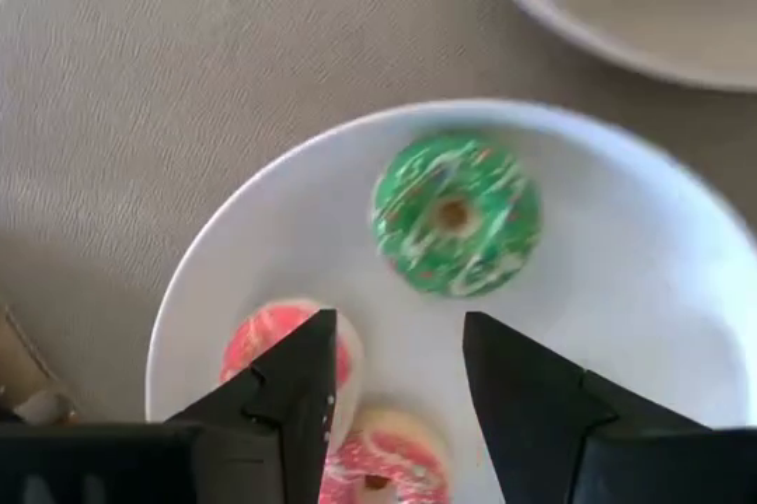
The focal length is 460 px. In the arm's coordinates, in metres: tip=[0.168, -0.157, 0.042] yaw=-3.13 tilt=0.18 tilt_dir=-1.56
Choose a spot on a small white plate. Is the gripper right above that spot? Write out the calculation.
Small white plate: at (645, 280)
Where the gripper would land: (399, 293)
Offset right in the image ≈ 0.078 m
Offset up in the image ≈ 0.005 m
Image right, in the arm's axes = (cos(yaw), sin(yaw)) = (cos(-3.13), sin(-3.13)) = (-1.000, -0.012)
Image up, in the arm's axes = (-sin(yaw), cos(yaw)) = (0.012, -1.000)
Move = offset right · image right + offset up · image up = 0.078 · (-1.000, -0.012) + 0.005 · (0.012, -1.000) = (-0.078, -0.006) m
Goal = tip + move = (0.168, -0.157) + (-0.078, -0.006) = (0.090, -0.163) m
Distance to move = √((-0.078)² + (-0.006)²) = 0.078 m
Lined up (within 0.02 m)? 0.078 ≥ 0.02, so no
